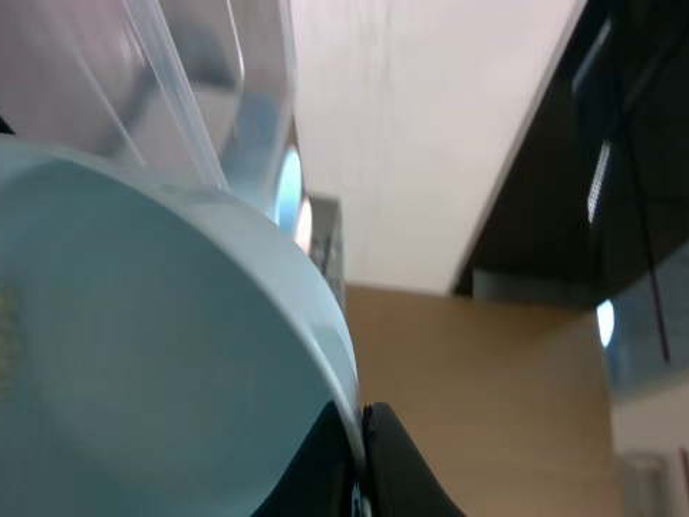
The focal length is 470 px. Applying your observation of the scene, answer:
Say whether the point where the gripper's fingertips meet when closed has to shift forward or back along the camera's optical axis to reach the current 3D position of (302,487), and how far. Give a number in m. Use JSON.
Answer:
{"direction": "back", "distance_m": 0.035}

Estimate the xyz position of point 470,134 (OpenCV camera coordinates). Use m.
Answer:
(0.196, -0.194, 0.724)

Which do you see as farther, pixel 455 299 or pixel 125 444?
pixel 455 299

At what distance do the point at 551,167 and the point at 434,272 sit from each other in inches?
14.15

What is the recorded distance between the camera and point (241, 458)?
0.13 metres

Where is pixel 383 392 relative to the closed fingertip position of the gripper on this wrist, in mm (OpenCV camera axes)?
(100, 305, 1079)

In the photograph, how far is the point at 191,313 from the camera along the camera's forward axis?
120mm

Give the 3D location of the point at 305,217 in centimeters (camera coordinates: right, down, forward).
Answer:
(-3.8, -3.9, 45.1)

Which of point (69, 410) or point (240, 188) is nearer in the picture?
point (69, 410)

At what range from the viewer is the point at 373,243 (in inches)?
41.94

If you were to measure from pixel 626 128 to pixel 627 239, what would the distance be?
1.263 feet

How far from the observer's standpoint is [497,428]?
3.700 ft

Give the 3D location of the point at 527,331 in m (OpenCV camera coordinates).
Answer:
(0.491, 0.195, 1.240)

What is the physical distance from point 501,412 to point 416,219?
55.6 centimetres

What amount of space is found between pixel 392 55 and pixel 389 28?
0.134ft

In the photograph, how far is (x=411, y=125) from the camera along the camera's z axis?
723 millimetres

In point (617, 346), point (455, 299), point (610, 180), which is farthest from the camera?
point (617, 346)

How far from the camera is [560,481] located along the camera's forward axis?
106.7cm

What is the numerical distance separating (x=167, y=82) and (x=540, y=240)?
45.12 inches

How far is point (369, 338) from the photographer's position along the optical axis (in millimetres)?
1243

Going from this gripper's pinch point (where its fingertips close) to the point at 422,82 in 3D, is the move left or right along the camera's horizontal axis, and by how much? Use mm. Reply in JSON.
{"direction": "right", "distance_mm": 109}

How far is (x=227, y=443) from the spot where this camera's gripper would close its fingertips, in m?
0.05

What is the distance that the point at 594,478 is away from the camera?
1.07 meters

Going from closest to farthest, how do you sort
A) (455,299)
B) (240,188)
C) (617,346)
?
(240,188) → (455,299) → (617,346)

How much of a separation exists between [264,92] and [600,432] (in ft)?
3.90

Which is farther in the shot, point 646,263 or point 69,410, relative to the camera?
point 646,263

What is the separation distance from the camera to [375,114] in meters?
0.71
